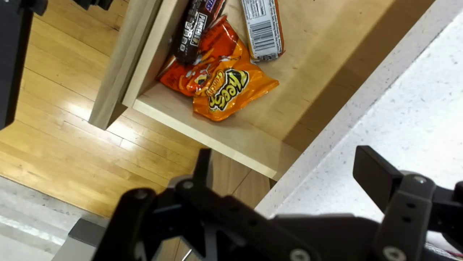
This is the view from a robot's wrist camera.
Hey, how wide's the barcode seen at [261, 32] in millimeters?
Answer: To grasp the barcode seen at [261, 32], the gripper must open about 25mm.
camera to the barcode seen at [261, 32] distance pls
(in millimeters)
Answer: The image puts the barcode seen at [261, 32] at a depth of 308mm.
